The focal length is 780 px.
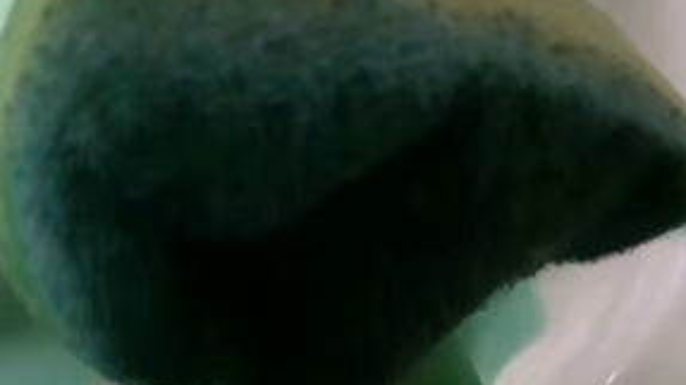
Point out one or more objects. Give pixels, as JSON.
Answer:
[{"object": "sponge", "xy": [331, 147]}]

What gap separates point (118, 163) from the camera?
0.250ft

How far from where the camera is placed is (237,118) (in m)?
0.076

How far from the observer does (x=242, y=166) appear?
79 millimetres

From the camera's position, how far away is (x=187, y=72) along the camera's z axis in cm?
7.3

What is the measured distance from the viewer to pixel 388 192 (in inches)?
3.29

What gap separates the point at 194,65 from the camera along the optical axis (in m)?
0.073

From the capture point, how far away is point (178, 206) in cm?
7.9
